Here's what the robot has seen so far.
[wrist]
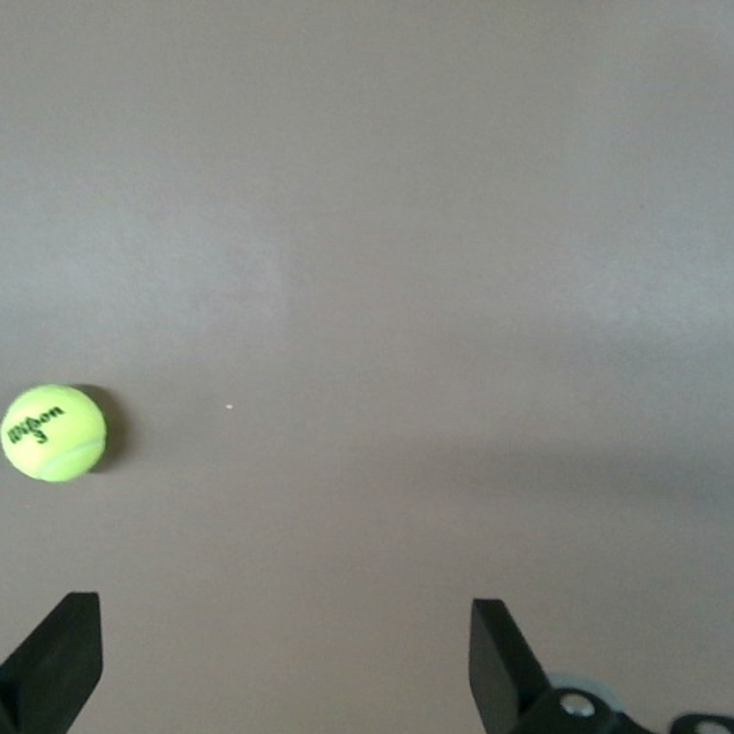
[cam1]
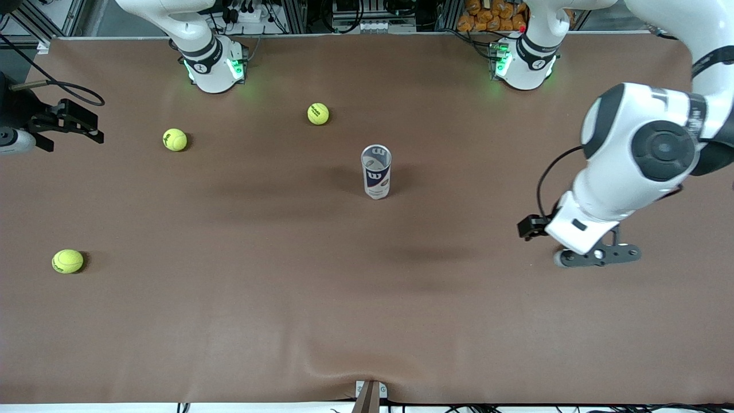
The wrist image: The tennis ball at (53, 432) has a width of 70 mm.
